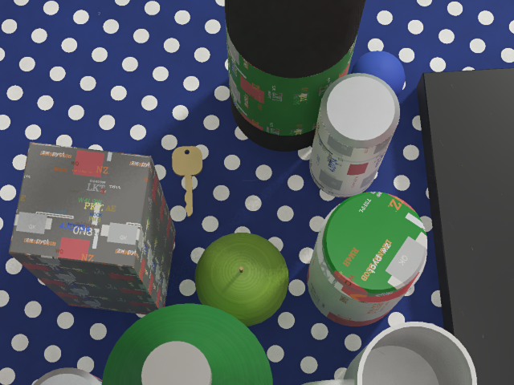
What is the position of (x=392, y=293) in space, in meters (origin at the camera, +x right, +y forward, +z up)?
(0.086, 0.626, -0.065)

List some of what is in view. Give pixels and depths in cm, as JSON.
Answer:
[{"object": "key", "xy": [187, 170], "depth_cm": 77.2}, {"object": "can", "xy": [352, 133], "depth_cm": 64.4}]

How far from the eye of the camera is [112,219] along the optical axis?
0.564 m

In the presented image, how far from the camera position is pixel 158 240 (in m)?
0.658

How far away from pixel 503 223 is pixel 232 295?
21.2 cm

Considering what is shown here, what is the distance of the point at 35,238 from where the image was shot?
56.0 cm

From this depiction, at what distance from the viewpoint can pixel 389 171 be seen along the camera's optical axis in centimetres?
77.7

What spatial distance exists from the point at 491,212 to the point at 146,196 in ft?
0.950

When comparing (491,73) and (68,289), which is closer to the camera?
(68,289)

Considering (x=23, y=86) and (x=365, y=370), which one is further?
(x=23, y=86)

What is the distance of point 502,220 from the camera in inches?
28.91

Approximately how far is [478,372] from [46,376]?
0.306 meters

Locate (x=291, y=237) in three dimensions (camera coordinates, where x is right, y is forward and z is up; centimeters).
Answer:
(2.7, 76.2, -3.5)

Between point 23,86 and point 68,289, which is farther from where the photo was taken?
point 23,86

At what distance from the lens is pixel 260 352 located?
0.503 metres

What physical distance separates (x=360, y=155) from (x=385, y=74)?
118 mm

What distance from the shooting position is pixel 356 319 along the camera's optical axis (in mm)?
703

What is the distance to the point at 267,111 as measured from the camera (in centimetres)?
70.0
